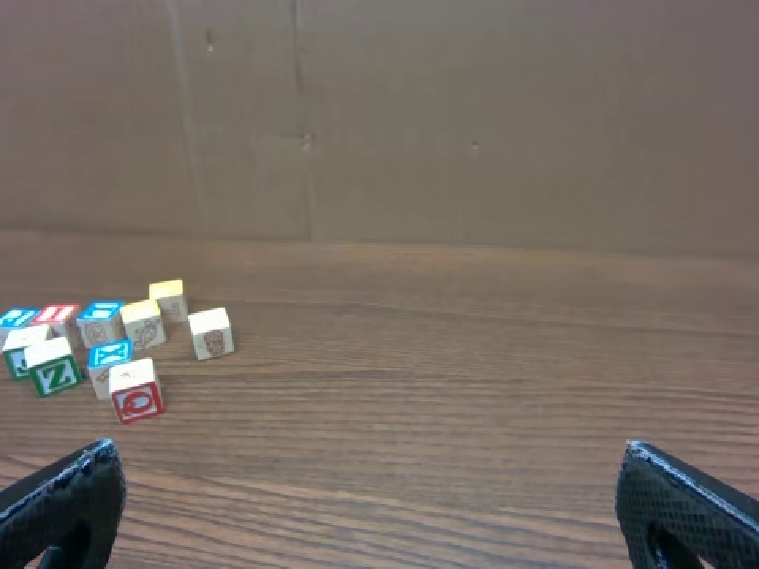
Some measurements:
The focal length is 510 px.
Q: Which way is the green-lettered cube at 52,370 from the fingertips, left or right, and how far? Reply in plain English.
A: Probably 24 cm left.
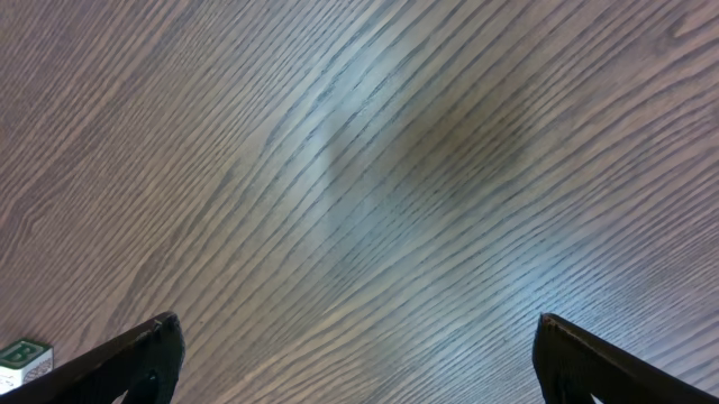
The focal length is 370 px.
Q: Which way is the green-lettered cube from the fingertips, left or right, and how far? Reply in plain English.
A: Probably 27 cm left.
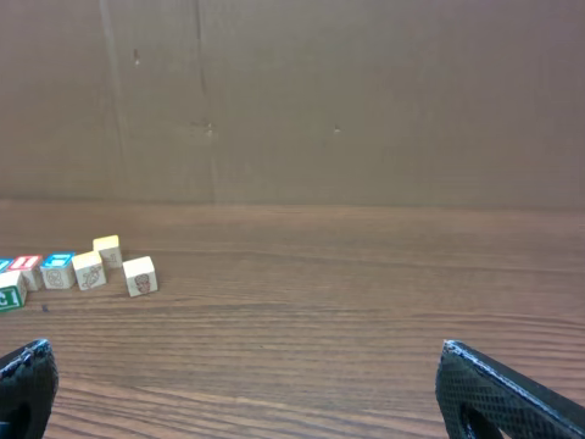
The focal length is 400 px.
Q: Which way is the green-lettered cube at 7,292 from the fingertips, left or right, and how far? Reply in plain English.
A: Probably 25 cm left.
